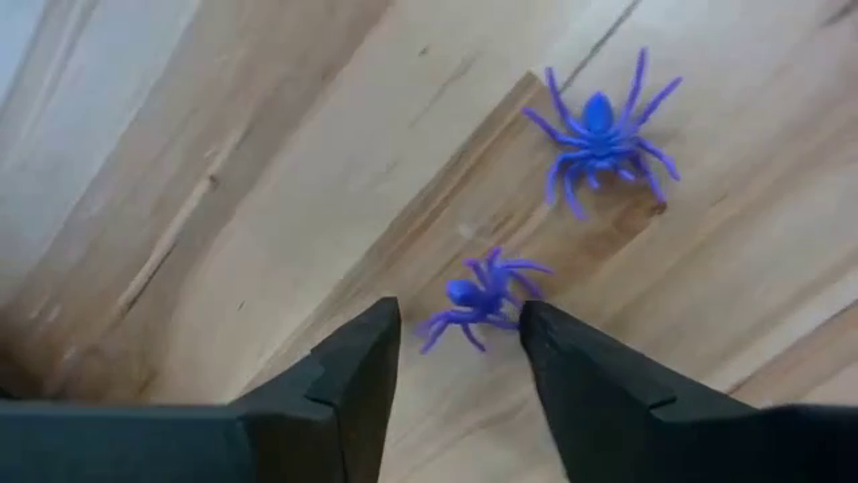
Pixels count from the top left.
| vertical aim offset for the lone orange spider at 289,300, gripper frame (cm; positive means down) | no lone orange spider visible |
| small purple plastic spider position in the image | 476,295 |
